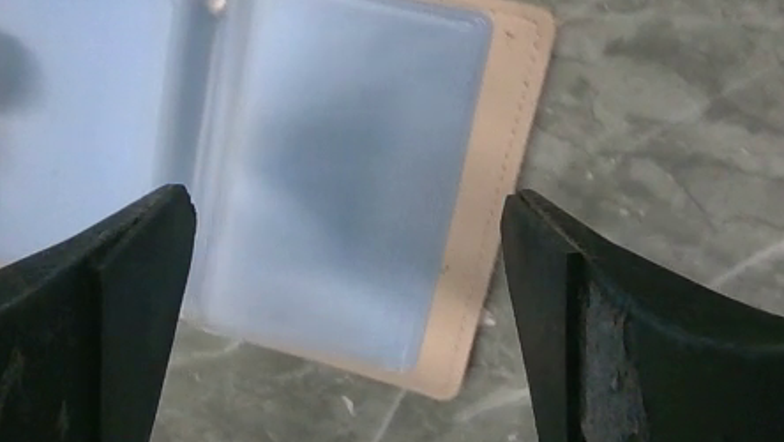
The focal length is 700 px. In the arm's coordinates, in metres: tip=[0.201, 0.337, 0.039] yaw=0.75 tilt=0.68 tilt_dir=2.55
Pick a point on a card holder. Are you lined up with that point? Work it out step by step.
Card holder: at (221, 115)
Where the gripper would land if it went straight down: (379, 163)
Offset right in the picture ≈ -0.041 m
Offset up in the picture ≈ 0.010 m
Picture right, in the arm's axes = (cos(yaw), sin(yaw)) = (cos(0.75), sin(0.75)) = (0.732, 0.682)
Picture up, in the arm's axes = (-sin(yaw), cos(yaw)) = (-0.682, 0.732)
Move = offset right · picture right + offset up · picture up = -0.041 · (0.732, 0.682) + 0.010 · (-0.682, 0.732) = (-0.037, -0.021) m
New position = tip + move = (0.201, 0.337) + (-0.037, -0.021) = (0.164, 0.316) m
Distance to move = √((-0.037)² + (-0.021)²) = 0.043 m
Lined up (within 0.02 m)? 0.043 ≥ 0.02, so no
